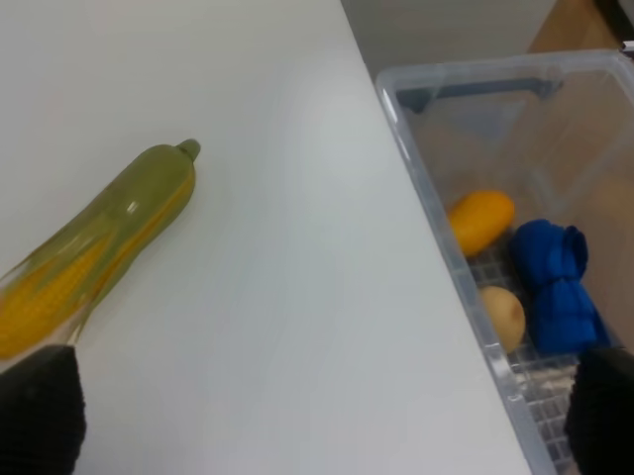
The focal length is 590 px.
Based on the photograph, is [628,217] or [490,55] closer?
[628,217]

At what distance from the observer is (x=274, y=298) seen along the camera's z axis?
1.414ft

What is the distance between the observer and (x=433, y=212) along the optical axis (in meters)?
0.490

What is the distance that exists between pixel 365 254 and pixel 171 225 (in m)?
0.149

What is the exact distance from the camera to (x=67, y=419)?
11.2 centimetres

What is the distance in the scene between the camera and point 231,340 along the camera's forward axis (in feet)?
1.344

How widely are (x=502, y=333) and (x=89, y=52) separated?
0.494 meters

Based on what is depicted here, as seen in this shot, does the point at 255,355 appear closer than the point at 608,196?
Yes

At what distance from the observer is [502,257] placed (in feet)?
2.489

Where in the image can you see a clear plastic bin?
(416, 178)

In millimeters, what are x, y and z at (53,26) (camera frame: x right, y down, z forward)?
(-231, -191, 534)

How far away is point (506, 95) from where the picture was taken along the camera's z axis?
638 mm

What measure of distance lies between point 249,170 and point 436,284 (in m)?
0.175

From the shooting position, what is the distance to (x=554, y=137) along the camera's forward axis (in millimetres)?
717

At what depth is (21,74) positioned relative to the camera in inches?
19.74

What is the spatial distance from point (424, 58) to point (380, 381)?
0.622 metres

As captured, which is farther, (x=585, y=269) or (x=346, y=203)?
(x=585, y=269)

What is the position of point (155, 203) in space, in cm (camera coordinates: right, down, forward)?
(-11.0, -2.6, 41.3)
